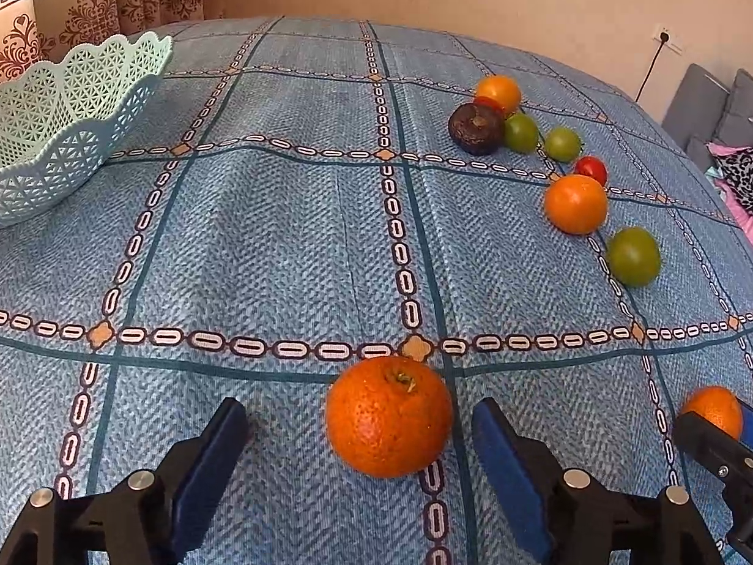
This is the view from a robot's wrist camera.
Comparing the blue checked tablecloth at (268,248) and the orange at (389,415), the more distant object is the blue checked tablecloth.
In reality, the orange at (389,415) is 37 mm wide.
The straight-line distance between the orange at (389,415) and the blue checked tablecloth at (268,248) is 98 mm.
